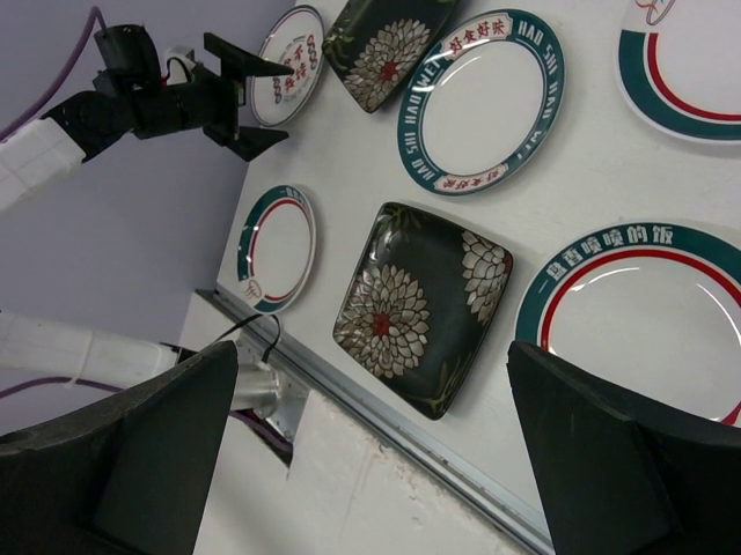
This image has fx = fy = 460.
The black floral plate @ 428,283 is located 36 cm from the end effector's fingertips.
